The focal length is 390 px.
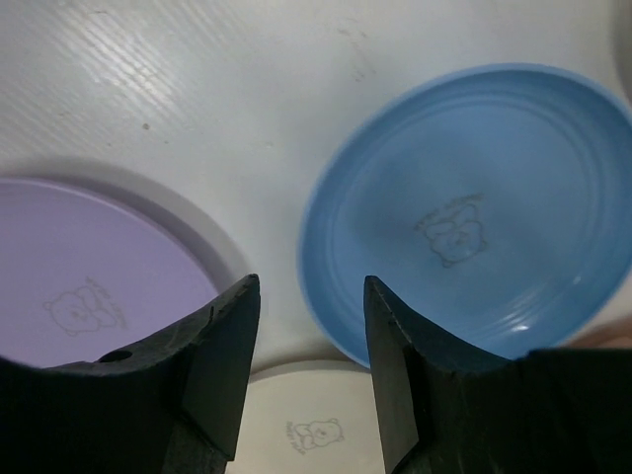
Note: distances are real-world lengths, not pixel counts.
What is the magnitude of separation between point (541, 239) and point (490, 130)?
0.084 meters

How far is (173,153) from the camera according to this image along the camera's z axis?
0.205 metres

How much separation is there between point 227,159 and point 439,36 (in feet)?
0.405

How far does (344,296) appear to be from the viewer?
255 millimetres

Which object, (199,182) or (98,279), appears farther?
(98,279)

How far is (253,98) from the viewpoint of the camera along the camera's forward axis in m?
0.194

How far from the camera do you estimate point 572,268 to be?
0.251 metres

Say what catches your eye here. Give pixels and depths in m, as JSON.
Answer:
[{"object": "lavender plate", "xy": [89, 291], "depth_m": 0.241}]

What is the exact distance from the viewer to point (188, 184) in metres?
0.213

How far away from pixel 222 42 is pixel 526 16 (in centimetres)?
14.6

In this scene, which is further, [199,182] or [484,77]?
[199,182]

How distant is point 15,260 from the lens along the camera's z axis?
227 mm

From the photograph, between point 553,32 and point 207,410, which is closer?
point 207,410

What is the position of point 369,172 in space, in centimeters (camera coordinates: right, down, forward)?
(2.5, -3.5, 21.6)

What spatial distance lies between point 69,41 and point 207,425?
0.185 metres

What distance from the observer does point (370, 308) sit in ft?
0.421

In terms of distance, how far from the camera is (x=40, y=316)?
0.248m

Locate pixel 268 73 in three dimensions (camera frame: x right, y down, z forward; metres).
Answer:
(-0.027, -0.079, 0.189)
